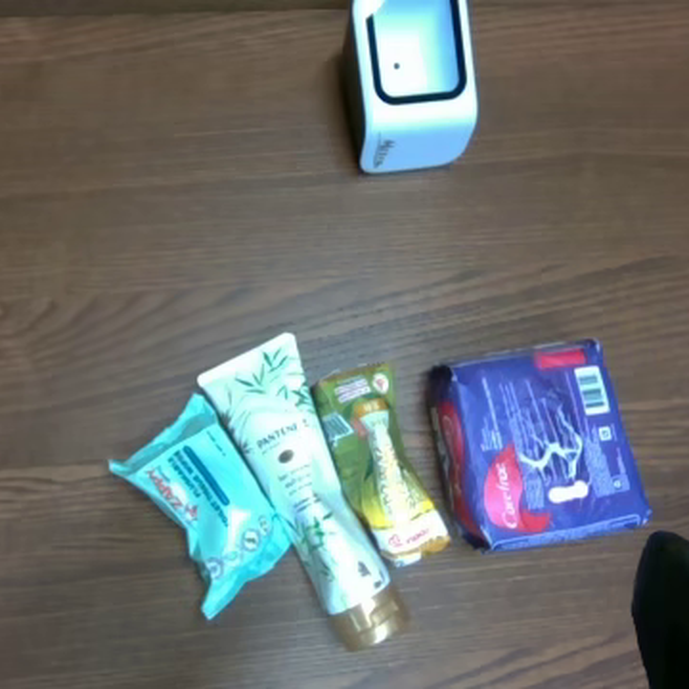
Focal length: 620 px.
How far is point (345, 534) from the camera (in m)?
0.400
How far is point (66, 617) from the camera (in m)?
0.416
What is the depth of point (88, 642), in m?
0.413
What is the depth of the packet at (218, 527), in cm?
41.3
